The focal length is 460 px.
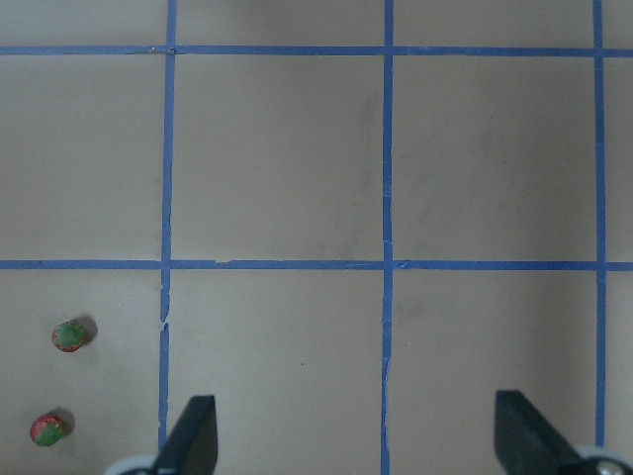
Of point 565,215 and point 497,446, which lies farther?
point 565,215

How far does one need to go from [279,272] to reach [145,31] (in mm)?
307

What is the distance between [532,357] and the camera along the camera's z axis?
502 millimetres

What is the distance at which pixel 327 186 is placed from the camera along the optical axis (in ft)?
1.66

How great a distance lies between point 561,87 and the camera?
511 millimetres

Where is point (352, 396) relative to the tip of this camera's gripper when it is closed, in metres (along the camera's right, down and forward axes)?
(0.025, 0.113, 0.339)

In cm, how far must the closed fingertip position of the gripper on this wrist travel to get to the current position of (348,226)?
35.3

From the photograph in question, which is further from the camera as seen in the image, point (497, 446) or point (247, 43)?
point (247, 43)

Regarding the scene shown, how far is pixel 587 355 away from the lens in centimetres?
50.3

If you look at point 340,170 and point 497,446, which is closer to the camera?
point 497,446

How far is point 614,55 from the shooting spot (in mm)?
512

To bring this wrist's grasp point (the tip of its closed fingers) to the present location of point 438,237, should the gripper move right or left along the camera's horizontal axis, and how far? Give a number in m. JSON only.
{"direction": "right", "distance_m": 0.121}

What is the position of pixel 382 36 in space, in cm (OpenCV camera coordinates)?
(7.2, -22.6, 51.1)

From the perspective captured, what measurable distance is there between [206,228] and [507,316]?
34.5 cm

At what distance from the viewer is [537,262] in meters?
0.51

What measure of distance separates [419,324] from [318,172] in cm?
19.9

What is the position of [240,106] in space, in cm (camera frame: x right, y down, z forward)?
(-8.5, -14.7, 50.8)

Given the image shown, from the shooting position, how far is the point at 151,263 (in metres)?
0.50

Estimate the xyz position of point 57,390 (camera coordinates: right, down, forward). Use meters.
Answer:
(-0.282, 0.164, 0.497)

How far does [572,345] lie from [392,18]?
0.41m

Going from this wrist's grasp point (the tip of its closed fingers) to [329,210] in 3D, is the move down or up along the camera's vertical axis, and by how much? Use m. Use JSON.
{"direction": "up", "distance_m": 0.090}

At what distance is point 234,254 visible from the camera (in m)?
0.50

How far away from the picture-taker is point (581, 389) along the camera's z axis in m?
0.50

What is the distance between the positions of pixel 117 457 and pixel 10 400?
0.13m

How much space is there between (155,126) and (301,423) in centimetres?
36.2
